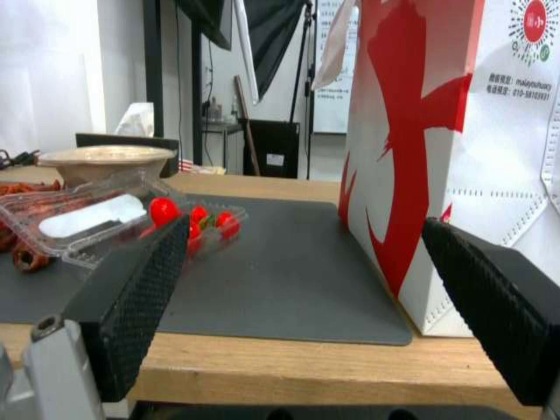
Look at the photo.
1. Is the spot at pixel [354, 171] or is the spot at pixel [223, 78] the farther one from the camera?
the spot at pixel [223, 78]
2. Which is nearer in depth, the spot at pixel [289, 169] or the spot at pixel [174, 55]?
the spot at pixel [174, 55]
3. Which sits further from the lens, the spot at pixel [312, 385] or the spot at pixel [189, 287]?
the spot at pixel [189, 287]
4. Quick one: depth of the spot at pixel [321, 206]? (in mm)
584 mm
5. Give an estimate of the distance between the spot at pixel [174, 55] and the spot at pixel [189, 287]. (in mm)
1085 mm
